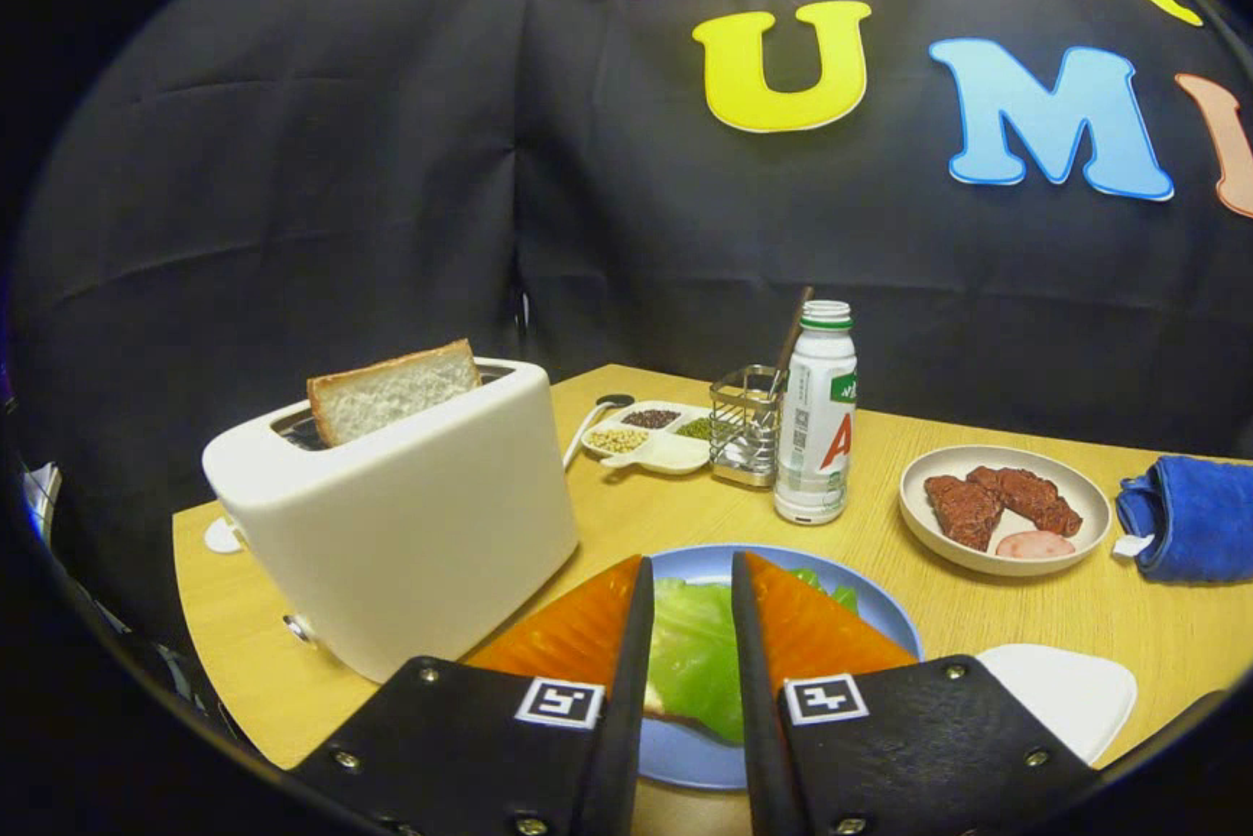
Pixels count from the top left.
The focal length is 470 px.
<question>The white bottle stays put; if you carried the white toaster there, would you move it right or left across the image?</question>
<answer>right</answer>
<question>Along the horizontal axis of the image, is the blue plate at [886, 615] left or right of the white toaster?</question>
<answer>right</answer>
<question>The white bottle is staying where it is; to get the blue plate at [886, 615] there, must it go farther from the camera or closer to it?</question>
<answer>farther</answer>
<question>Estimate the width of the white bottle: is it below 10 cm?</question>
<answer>yes</answer>
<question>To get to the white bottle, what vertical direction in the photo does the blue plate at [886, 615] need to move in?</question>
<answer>up</answer>
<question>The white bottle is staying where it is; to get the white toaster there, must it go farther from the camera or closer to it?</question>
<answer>farther</answer>
